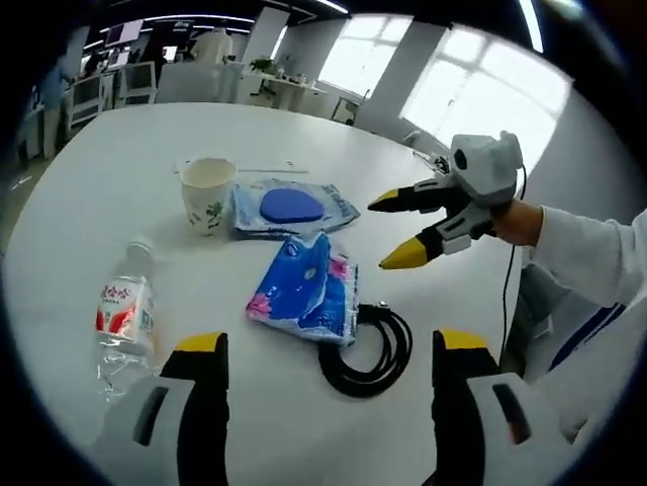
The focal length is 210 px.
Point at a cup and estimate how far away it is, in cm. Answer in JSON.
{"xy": [207, 177], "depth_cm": 21.5}
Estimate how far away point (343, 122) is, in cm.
285.4
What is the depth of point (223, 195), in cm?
21.8
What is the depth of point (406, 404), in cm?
18.1
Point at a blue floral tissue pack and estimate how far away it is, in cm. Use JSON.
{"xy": [304, 298], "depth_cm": 21.0}
